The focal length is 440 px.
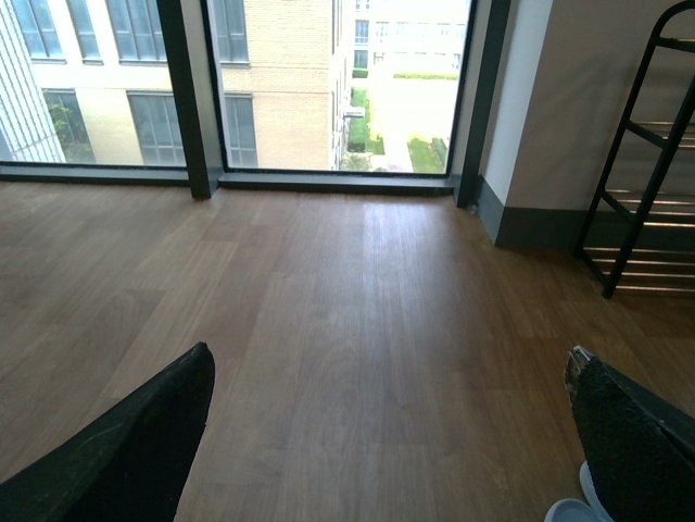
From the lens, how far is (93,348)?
2.663 ft

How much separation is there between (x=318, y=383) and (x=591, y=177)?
2.867 ft

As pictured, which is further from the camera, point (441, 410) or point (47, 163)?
point (47, 163)

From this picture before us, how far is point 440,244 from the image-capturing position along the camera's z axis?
1194 millimetres

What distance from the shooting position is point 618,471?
0.08 m

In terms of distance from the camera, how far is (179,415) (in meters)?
0.08

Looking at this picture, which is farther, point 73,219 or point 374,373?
point 73,219

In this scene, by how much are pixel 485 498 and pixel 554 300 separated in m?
0.53

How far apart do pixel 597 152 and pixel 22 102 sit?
196.1cm

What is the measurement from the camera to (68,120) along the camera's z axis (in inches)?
64.31

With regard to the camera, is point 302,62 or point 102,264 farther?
point 302,62

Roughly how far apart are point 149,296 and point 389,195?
883 millimetres

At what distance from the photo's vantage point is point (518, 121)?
107.7 centimetres

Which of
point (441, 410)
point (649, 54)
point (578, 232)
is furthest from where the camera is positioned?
point (578, 232)

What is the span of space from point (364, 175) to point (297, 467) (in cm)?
119.0

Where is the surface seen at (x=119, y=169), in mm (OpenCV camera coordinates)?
(-875, -375, 1659)

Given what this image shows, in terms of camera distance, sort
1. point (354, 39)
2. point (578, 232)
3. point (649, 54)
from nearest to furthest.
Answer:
point (649, 54)
point (578, 232)
point (354, 39)

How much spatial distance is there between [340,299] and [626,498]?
0.88m

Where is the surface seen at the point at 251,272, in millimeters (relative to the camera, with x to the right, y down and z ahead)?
(-231, 15, 1050)

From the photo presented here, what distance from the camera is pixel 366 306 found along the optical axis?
36.96 inches

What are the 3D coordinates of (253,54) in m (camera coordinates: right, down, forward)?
(-0.324, -0.733, 1.493)

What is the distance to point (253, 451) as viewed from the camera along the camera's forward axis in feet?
2.08

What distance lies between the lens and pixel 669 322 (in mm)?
905
